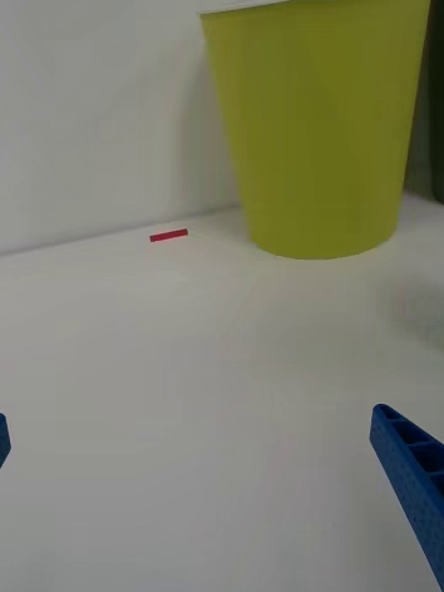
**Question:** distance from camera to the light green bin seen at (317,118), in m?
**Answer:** 0.408 meters.

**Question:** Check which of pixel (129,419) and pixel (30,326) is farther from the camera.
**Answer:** Pixel (30,326).

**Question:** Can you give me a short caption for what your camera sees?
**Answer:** Yellow-green container and red strip on a white surface

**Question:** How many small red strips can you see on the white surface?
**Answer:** Just one

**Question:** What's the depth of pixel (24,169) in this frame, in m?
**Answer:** 0.560 meters.

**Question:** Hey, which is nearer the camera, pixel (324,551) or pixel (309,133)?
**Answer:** Pixel (324,551).

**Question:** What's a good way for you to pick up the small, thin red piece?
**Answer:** Pinch it gently across its narrow width

